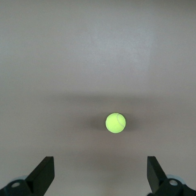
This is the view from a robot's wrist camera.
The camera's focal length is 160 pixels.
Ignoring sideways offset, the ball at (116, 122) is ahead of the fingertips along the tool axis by 30.7 centimetres.
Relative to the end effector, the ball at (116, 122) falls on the right.
